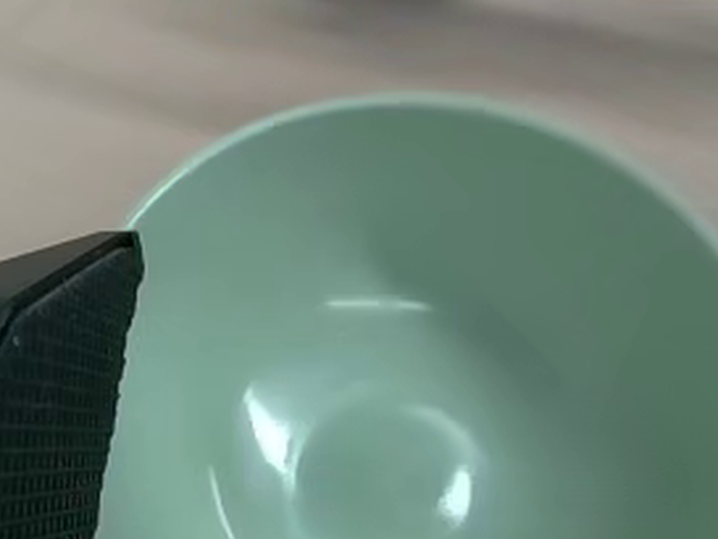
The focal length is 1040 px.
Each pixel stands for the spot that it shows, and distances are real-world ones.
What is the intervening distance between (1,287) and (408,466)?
0.591 ft

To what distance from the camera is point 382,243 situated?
25.6 cm

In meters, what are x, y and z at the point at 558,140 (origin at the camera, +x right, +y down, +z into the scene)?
(0.046, -0.030, 0.234)

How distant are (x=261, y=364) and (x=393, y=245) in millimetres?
43

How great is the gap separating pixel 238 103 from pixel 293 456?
180mm

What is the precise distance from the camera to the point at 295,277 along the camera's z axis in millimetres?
253

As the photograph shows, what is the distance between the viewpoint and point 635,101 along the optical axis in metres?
0.404

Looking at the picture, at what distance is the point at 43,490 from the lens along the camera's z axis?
7.9cm

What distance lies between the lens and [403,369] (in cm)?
26.5

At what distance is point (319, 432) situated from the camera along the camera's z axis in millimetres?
255

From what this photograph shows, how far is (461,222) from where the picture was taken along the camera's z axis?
25.2 centimetres

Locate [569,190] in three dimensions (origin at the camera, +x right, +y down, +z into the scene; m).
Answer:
(0.049, -0.018, 0.238)

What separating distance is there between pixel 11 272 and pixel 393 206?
0.559 feet

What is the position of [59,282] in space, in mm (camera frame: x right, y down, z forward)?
(-24, 1, 84)

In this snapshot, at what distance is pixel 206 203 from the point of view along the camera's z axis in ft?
0.762

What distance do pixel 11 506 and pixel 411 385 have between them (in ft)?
0.636

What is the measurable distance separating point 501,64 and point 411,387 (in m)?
0.198

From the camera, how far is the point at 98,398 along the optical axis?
0.093 meters
